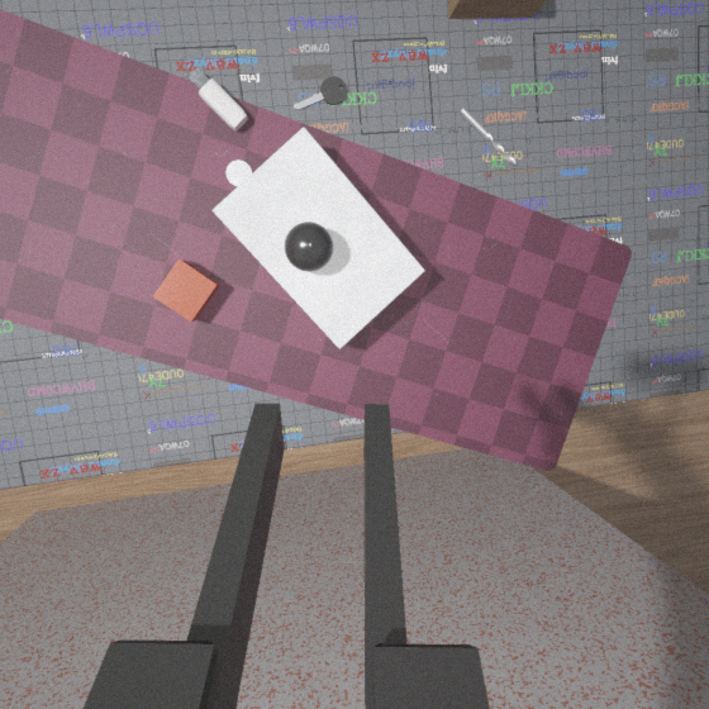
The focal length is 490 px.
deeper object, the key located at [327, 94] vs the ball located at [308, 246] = the key
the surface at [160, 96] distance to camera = 43cm
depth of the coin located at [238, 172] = 44cm
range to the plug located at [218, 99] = 42cm
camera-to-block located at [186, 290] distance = 43cm
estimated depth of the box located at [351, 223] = 42cm
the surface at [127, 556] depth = 94cm
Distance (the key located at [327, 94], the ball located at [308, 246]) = 17cm
